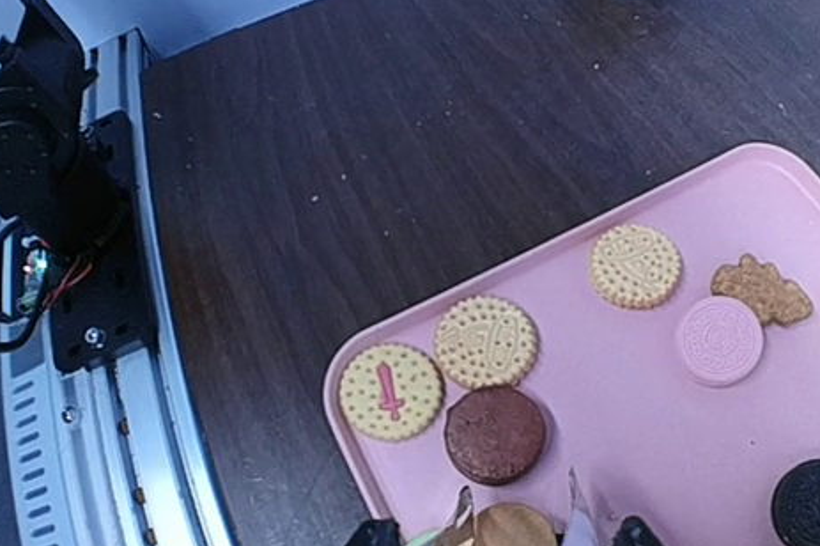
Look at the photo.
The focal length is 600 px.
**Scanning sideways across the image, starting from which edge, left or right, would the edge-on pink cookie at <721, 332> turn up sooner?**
right

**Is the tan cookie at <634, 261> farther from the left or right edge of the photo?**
left

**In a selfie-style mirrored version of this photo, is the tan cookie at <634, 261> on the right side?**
no

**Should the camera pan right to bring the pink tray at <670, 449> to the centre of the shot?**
yes

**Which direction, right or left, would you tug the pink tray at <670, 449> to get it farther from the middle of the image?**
right

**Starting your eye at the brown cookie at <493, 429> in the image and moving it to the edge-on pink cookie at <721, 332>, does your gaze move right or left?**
right

